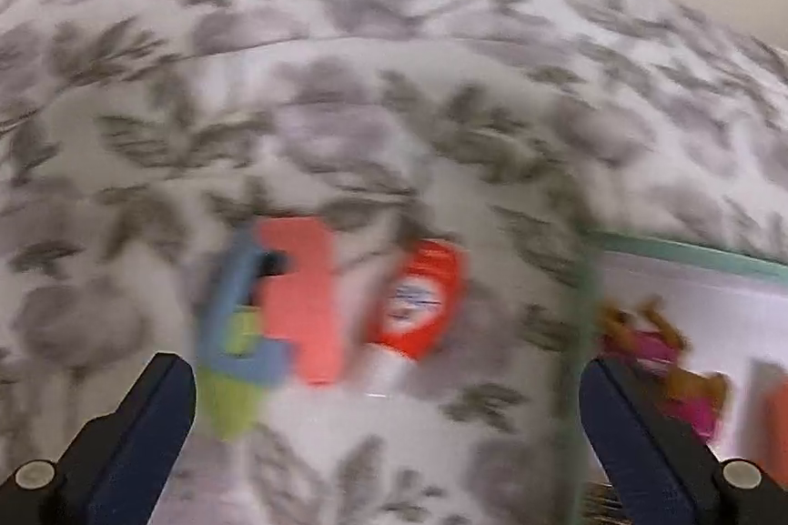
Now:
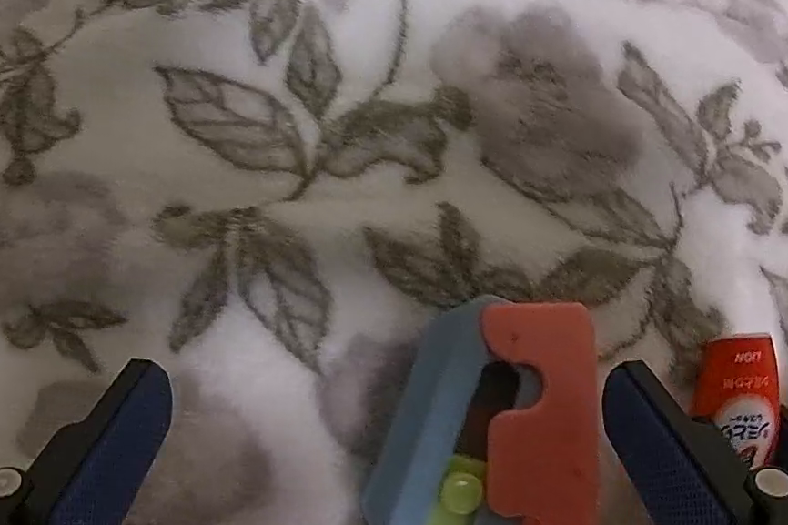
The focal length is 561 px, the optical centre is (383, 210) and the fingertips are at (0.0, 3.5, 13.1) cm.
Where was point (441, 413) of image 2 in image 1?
[235, 283]
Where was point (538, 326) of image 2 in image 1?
[290, 229]
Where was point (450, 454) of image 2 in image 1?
[238, 305]
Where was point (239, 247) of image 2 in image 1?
[138, 205]
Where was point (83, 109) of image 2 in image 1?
[58, 141]
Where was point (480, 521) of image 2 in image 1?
[258, 343]
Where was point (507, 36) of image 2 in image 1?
[301, 78]
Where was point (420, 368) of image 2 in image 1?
[230, 262]
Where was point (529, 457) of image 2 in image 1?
[285, 303]
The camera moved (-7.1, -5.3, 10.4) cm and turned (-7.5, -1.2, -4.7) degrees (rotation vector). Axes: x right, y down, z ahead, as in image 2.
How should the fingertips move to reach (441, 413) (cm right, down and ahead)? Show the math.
In image 1: (235, 283)
Lens distortion: small
Corrected for the turn = (235, 283) rotated by (7.5, 1.2, 4.7) degrees = (246, 197)
Parallax in y = 197 − 413 = -216 px
Pixels from centre = 197 − 210 = -13 px
Depth = (focal length × move down − pixels from centre × move ahead) ÷ parallax = (561 × (-5.3) − (-13) × 10.4) ÷ (-216) = (-2973.3 − (-135.2)) ÷ (-216) = -2838.1 ÷ (-216) = 13.1 cm
Right of the camera ≈ 1.4 cm
Down from the camera ≈ 5.0 cm
Offset = (right, down, depth) − fingertips = (1.4, 5.0, 13.1) − (0.0, 3.5, 13.1) = (1.4, 1.5, 0.0) cm
If I closed now, would that point be between the fingertips? maybe
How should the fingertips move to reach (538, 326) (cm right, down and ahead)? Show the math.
In image 1: (290, 229)
Lens distortion: small
Corrected for the turn = (290, 229) rotated by (7.5, 1.2, 4.7) degrees = (303, 148)
Parallax in x = 303 − 538 = -235 px
Pixels from centre = 303 − 383 = -80 px
Depth = (focal length × move right − pixels from centre × move ahead) ÷ parallax = (561 × (-7.1) − (-80) × 10.4) ÷ (-235) = (-3983.1 − (-832)) ÷ (-235) = -3151.1 ÷ (-235) = 13.4 cm
Right of the camera ≈ 3.9 cm
Down from the camera ≈ 2.9 cm
Offset = (right, down, depth) − fingertips = (3.9, 2.9, 13.4) − (0.0, 3.5, 13.1) = (3.9, -0.6, 0.3) cm
If I closed now, would that point be between the fingertips? maybe
